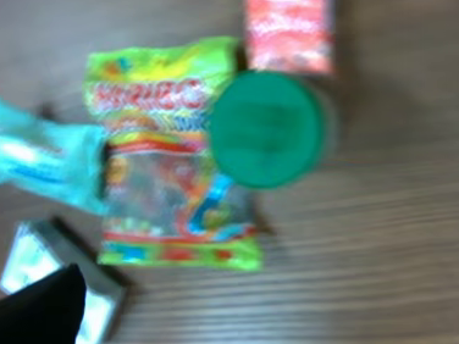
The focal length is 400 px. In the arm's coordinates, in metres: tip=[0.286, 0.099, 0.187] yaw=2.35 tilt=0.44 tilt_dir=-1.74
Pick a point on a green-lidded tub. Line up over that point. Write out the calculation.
Green-lidded tub: pixel (267, 127)
Where the gripper would land: (349, 172)
Offset right in the picture ≈ -0.036 m
Offset up in the picture ≈ 0.034 m
Picture right, in the arm's axes = (cos(yaw), sin(yaw)) = (cos(2.35), sin(2.35)) = (-0.703, 0.711)
Picture up, in the arm's axes = (-sin(yaw), cos(yaw)) = (-0.711, -0.703)
Move = offset right × picture right + offset up × picture up = -0.036 × (-0.703, 0.711) + 0.034 × (-0.711, -0.703) = (0.001, -0.049) m
New position = tip + move = (0.286, 0.099) + (0.001, -0.049) = (0.287, 0.050) m
Distance to move = √(0.001² + (-0.049)²) = 0.049 m
Lined up to begin with (within 0.02 m)? 0.049 ≥ 0.02, so no
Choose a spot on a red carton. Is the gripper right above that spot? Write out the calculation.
Red carton: pixel (288, 15)
Where the gripper would land: (349, 172)
Offset right in the picture ≈ -0.037 m
Offset up in the picture ≈ 0.106 m
Picture right, in the arm's axes = (cos(yaw), sin(yaw)) = (cos(2.35), sin(2.35)) = (-0.703, 0.711)
Picture up, in the arm's axes = (-sin(yaw), cos(yaw)) = (-0.711, -0.703)
Move = offset right × picture right + offset up × picture up = -0.037 × (-0.703, 0.711) + 0.106 × (-0.711, -0.703) = (-0.049, -0.101) m
New position = tip + move = (0.286, 0.099) + (-0.049, -0.101) = (0.237, -0.002) m
Distance to move = √((-0.049)² + (-0.101)²) = 0.112 m
Lined up (within 0.02 m)? 0.112 ≥ 0.02, so no
